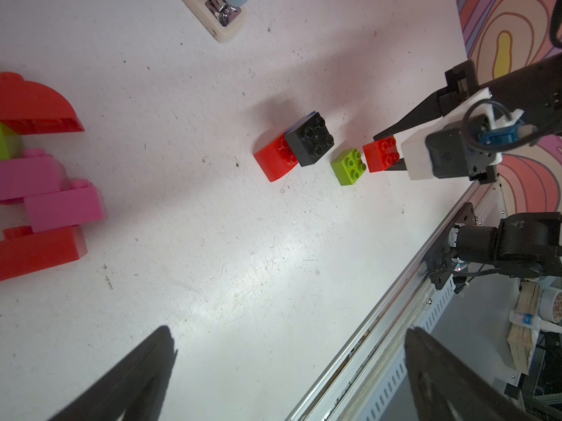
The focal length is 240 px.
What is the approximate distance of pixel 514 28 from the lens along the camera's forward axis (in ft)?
1.52

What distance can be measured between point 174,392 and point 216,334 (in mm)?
49

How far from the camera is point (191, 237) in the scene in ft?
0.67

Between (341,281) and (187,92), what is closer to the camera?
(187,92)

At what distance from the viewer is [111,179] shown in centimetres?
17.4

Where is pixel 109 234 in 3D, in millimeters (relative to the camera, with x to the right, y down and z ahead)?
(-124, 16, 173)

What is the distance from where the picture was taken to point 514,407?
0.193 feet

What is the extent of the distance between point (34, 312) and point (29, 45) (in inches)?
6.26

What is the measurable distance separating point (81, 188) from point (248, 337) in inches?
6.97

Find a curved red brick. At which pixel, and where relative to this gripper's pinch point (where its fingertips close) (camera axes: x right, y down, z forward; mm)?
(273,162), offset (-9, -93, 132)

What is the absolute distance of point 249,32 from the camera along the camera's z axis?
0.759ft

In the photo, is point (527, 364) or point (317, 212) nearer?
point (317, 212)

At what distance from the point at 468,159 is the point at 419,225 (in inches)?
10.70

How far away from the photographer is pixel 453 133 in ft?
0.50

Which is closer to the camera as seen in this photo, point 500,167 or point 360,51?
point 360,51

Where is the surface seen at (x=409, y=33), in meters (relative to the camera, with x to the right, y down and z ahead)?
(0.214, -0.276, 0.382)

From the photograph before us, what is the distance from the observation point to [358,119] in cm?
31.3

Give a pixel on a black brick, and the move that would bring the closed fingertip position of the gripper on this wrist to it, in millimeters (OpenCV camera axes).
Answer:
[309,139], offset (23, -107, 107)

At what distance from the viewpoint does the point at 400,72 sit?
0.37 metres
